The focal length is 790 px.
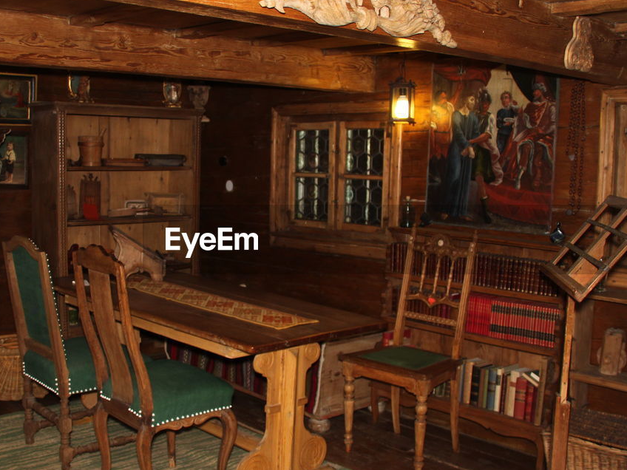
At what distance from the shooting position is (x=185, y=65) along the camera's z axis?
14.1ft

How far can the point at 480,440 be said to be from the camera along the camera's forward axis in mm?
4658

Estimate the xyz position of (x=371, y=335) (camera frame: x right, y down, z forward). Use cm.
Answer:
(36, 62, 491)

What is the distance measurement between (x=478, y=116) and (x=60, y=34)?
237 cm

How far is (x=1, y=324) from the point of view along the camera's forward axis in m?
5.19

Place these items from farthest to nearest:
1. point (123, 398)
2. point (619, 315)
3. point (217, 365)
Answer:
point (217, 365) > point (619, 315) > point (123, 398)

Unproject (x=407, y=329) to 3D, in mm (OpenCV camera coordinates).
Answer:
(590, 595, 5002)

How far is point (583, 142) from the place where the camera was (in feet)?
13.9

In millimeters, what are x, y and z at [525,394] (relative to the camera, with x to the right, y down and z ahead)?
(1149, 865, 4322)

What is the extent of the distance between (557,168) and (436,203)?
814 millimetres

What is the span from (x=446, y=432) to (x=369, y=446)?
1.92ft

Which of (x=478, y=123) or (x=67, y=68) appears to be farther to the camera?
(x=478, y=123)

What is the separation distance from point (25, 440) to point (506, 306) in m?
2.77

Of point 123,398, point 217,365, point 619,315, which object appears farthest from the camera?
point 217,365

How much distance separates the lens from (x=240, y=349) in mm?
3428

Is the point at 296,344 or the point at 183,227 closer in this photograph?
the point at 296,344

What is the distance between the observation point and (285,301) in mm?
4355

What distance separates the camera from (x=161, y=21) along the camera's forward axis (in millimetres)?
3926

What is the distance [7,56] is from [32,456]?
206 centimetres

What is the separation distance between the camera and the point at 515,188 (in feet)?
14.8

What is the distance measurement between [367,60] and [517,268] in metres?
1.68

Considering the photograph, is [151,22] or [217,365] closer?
[151,22]

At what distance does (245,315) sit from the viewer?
13.0 feet
